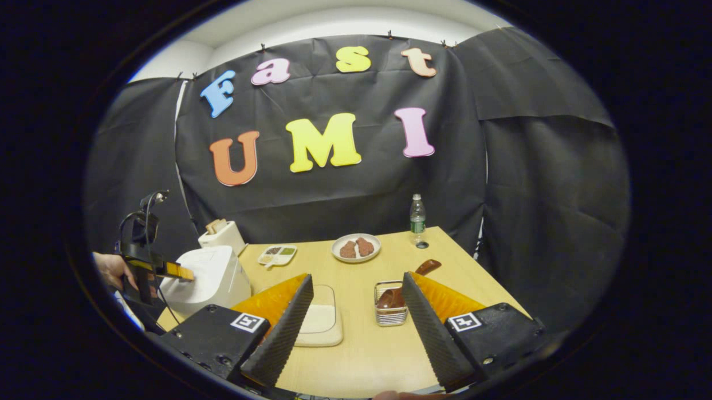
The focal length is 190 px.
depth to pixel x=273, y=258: 26 inches
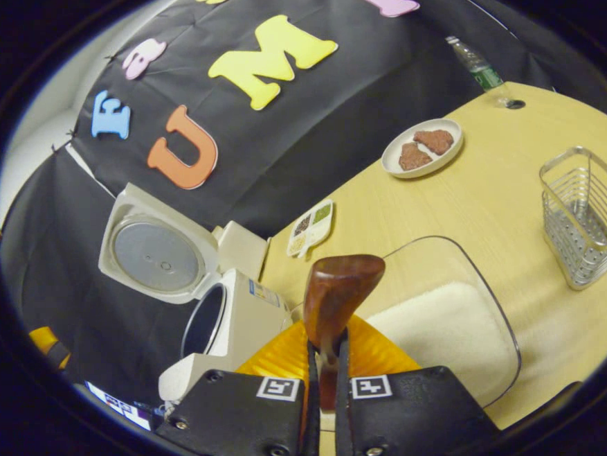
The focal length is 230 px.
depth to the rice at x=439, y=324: 7 inches
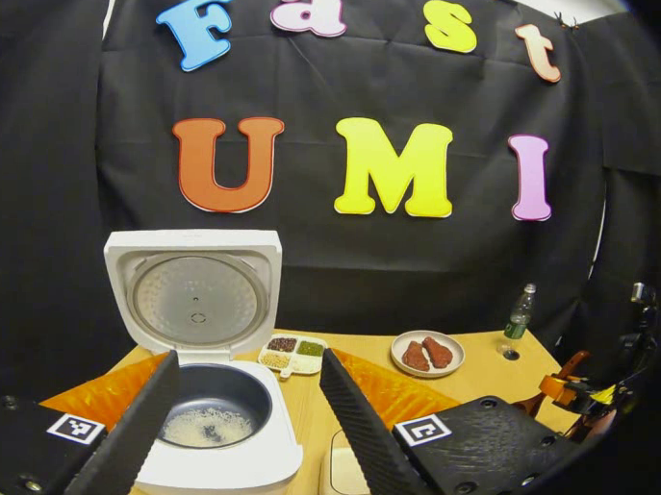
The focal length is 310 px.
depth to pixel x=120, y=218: 29 inches
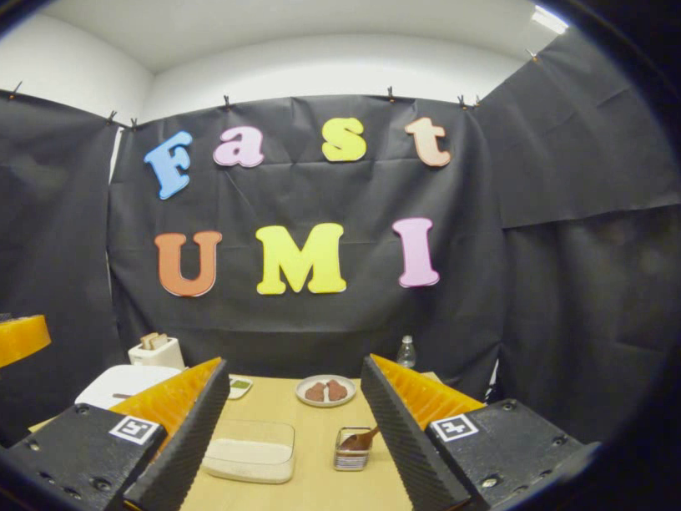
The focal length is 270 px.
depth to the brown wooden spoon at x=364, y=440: 17 inches
